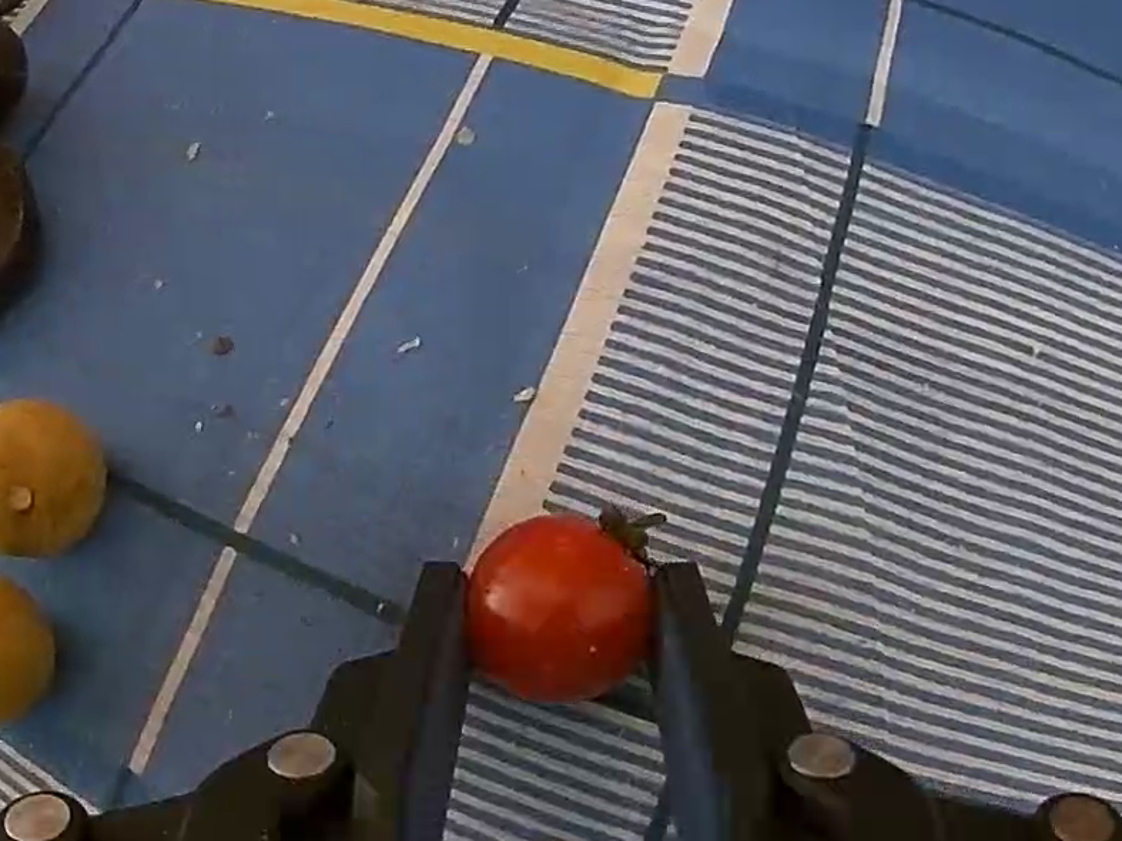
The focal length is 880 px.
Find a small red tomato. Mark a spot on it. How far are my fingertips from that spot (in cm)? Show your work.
Where the fingertips would meet: at (566, 596), depth ~ 12.9 cm
Small red tomato: at (561, 607), depth ~ 10.8 cm
Forward = object depth - fingertip depth = 10.8 - 12.9 = -2.1 cm
Right of the fingertips ~ -0.1 cm
Down from the fingertips ~ -0.5 cm
Distance = sqrt(forward**2 + right**2 + down**2) = sqrt((-2.1)**2 + (-0.1)**2 + (-0.5)**2) = 2.2 cm
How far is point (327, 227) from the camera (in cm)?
15.7
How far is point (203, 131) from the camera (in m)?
0.17
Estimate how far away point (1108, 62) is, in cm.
16.8
